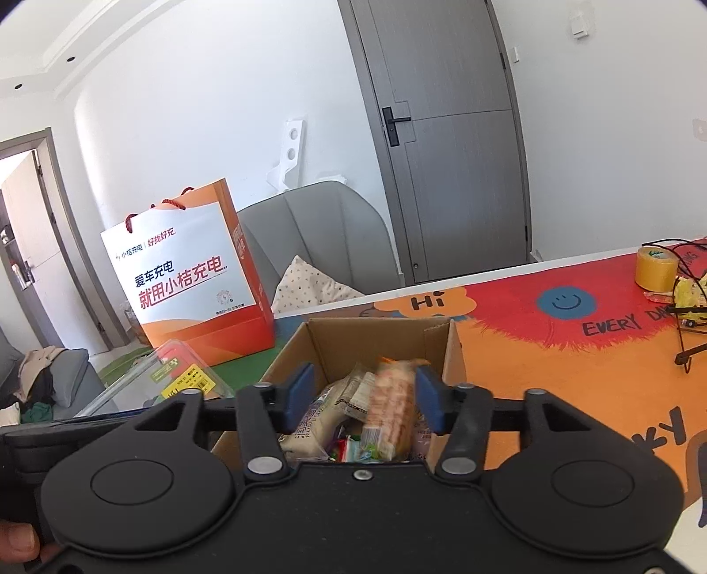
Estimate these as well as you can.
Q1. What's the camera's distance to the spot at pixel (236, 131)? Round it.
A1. 1.7 meters, roughly.

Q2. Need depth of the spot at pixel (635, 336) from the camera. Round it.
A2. It's about 0.3 meters away.

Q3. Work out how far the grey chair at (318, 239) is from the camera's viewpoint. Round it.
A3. I'd estimate 1.0 meters.

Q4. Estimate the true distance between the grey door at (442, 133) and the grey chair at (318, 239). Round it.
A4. Close to 1.2 meters.

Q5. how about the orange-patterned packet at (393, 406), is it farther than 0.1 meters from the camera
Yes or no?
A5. yes

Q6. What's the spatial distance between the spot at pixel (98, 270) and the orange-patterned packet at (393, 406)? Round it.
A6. About 2.9 meters.

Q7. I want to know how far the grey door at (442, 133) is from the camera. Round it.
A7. About 1.7 meters.

